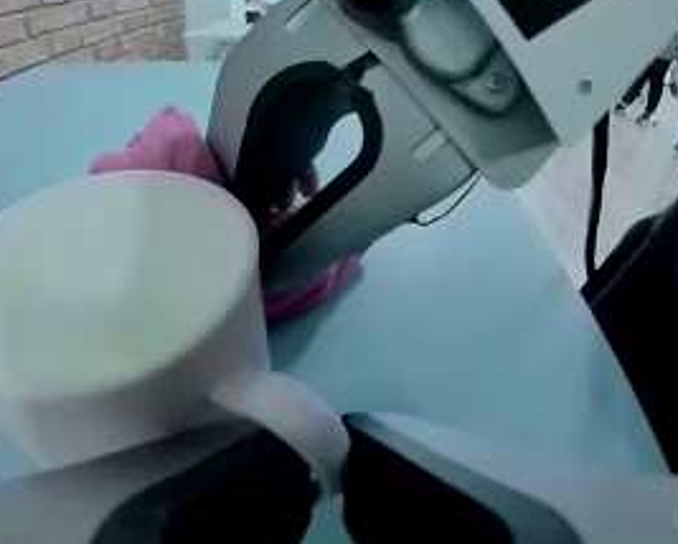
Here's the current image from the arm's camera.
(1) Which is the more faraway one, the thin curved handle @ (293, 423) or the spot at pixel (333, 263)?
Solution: the spot at pixel (333, 263)
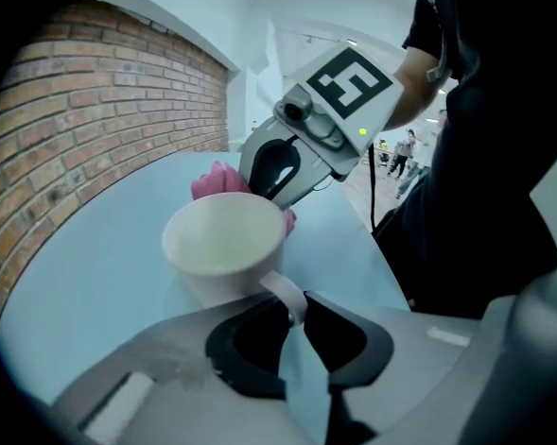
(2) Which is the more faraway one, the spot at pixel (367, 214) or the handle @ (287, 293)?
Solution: the spot at pixel (367, 214)
